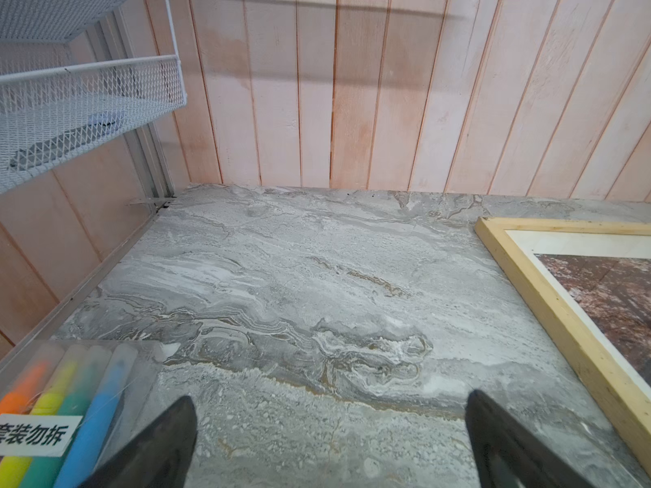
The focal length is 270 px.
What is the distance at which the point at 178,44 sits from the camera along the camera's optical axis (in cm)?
38.0

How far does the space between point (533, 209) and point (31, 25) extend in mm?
637

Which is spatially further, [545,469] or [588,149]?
[588,149]

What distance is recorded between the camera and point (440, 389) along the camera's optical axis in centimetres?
20.8

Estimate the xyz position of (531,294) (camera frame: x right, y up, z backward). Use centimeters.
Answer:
(21.0, -4.8, -27.3)

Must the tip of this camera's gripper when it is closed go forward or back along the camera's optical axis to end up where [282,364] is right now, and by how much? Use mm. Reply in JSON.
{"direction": "forward", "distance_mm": 129}

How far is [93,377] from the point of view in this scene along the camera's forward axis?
7.52 inches

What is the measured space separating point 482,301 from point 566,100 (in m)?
0.348

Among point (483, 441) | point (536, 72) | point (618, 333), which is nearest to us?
point (483, 441)

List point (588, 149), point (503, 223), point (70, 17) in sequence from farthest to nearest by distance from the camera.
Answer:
point (588, 149)
point (503, 223)
point (70, 17)

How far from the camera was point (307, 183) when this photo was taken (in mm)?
479

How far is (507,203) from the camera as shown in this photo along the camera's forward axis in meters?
0.450

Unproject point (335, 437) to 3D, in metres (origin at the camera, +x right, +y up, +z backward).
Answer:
(0.007, -0.122, -0.181)

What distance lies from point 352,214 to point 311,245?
0.303ft

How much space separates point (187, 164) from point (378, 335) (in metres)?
0.408

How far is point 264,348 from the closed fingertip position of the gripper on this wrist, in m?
0.152

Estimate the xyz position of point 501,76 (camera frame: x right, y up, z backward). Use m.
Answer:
(0.254, 0.225, -0.395)

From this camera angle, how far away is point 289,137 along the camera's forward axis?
1.448ft

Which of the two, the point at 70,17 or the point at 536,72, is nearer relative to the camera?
the point at 70,17

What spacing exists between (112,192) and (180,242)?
0.145 metres

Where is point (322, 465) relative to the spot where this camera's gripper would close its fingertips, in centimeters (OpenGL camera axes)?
(-0.2, -7.7, -7.7)

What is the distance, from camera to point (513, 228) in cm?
36.3

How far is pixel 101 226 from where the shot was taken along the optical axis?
1.224ft

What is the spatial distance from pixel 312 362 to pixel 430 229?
9.84 inches

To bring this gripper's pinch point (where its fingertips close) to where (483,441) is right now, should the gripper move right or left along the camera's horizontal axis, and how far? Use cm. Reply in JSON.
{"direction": "right", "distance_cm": 4.7}

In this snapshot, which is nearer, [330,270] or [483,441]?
[483,441]

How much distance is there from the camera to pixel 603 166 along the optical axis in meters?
0.454
